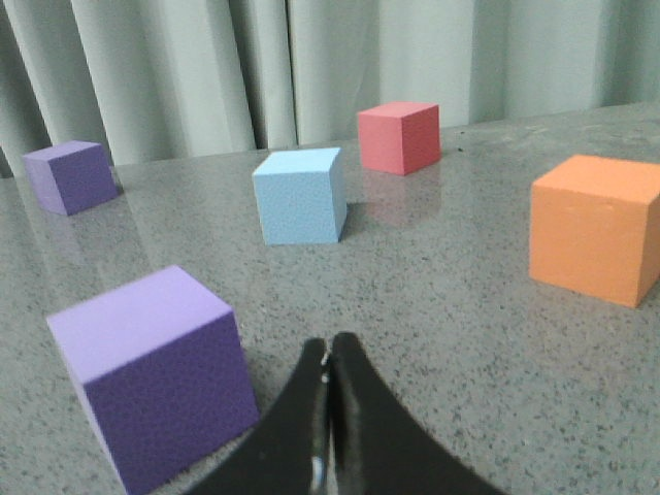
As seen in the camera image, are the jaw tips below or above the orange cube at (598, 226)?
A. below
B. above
A. below
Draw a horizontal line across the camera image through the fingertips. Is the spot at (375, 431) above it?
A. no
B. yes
A. no
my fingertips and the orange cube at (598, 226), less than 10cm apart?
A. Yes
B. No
B. No
